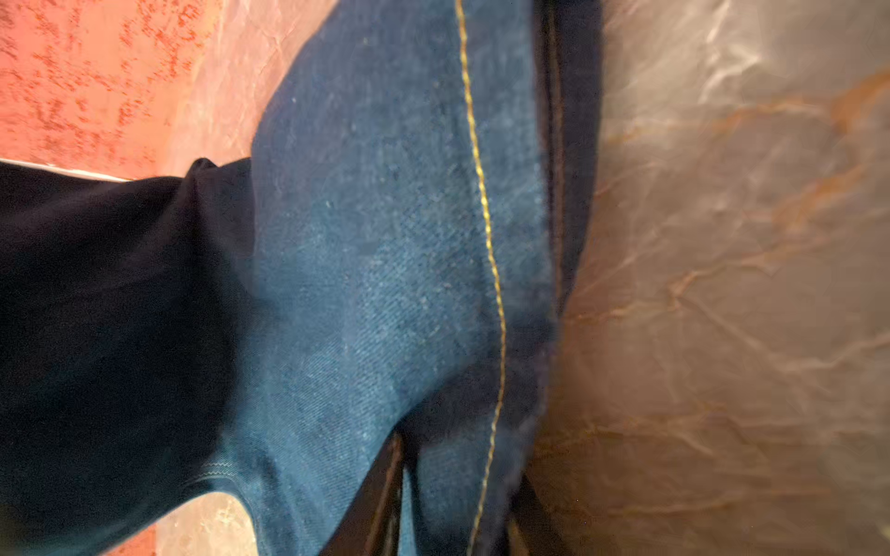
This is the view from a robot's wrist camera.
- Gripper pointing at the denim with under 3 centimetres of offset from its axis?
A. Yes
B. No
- B. No
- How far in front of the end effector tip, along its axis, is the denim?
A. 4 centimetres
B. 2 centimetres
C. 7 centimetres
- A. 4 centimetres
